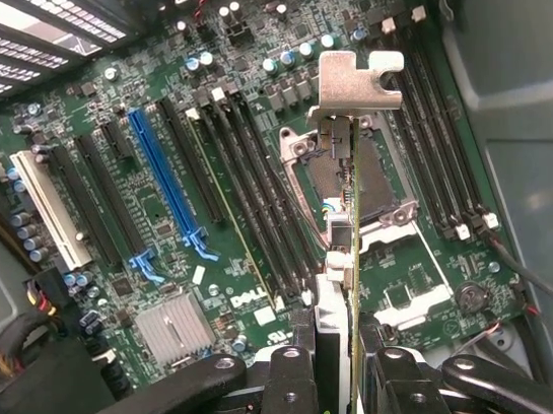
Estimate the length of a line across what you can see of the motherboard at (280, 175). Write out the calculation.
True span ≈ 32.0 cm
Edges: (29, 251), (466, 120)
Apparent span = √((466 - 29)² + (251 - 120)²) = 456 px
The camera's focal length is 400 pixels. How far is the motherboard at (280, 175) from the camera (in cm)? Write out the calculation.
Depth = focal length × true span / apparent span = 400 × 32.0 / 456 = 28.1 cm
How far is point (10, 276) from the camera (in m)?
0.270
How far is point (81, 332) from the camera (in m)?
0.287
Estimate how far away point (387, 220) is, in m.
0.281
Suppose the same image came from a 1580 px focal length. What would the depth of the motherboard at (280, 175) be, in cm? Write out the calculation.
Depth = focal length × true span / apparent span = 1580 × 32.0 / 456 = 110.9 cm
